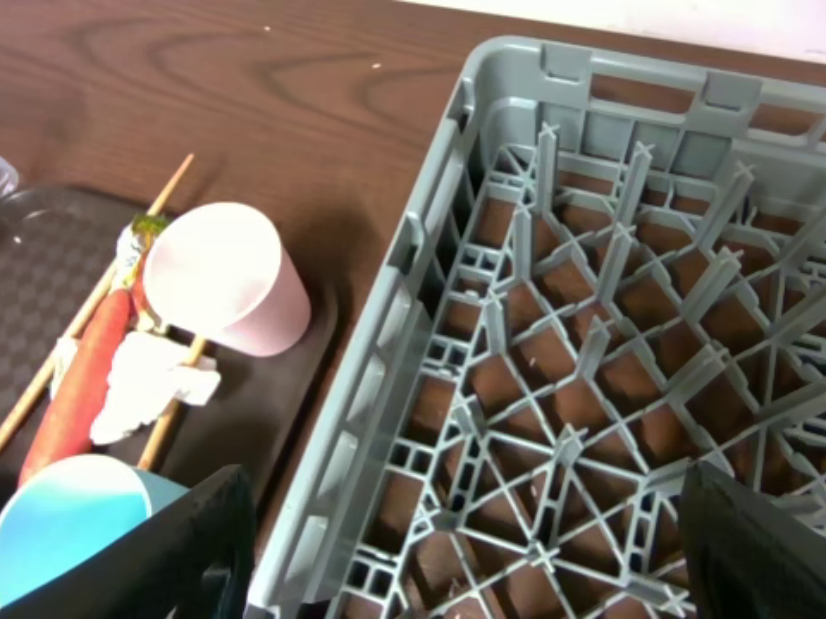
- How far must you still advance to be level with the orange carrot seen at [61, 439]? (Unit: centimeters)
- About 19.4 cm
- gripper pushed 10 cm where it points... still short of the light-blue cup seen at [88, 497]?
- Yes
- Along the approach vector, what's the offset from the TCP to the chopstick seen at [23, 406]? (Unit: centimeters)
- About 22.5 cm
- how much do we shift the wrist sideways to center the fingers on the light-blue cup seen at [88, 497]
(Unit: centimeters)
- Left by 19.6 cm
